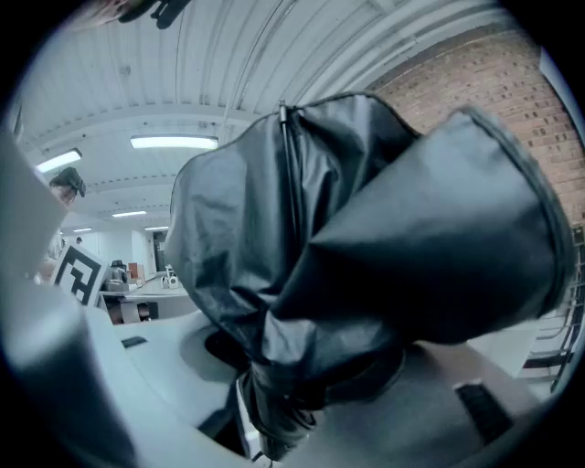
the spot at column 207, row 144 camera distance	1.48 metres
